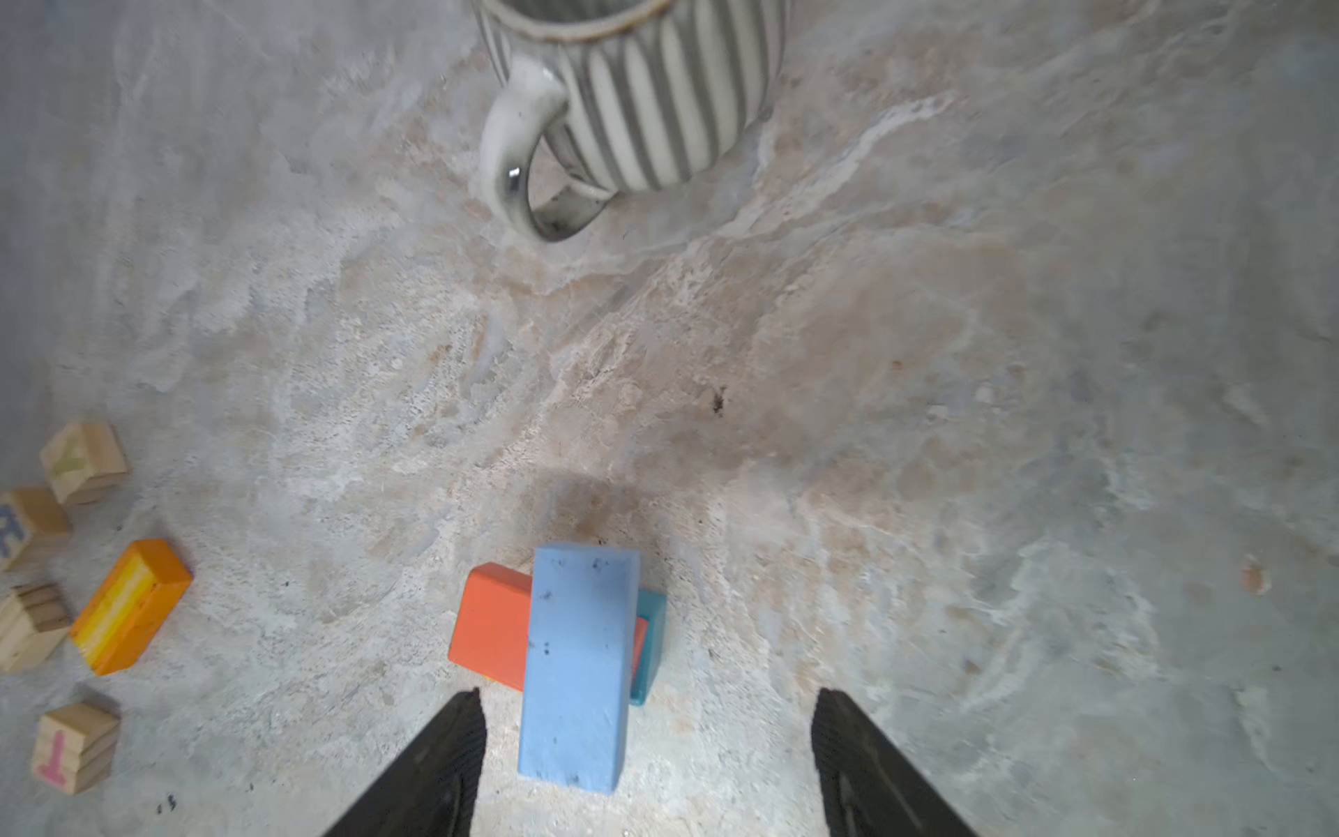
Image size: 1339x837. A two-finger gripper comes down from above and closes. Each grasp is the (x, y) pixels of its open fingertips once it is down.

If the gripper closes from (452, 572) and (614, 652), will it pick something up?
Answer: No

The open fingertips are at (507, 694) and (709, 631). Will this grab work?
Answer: Yes

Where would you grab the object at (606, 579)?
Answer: [[549, 508], [663, 764]]

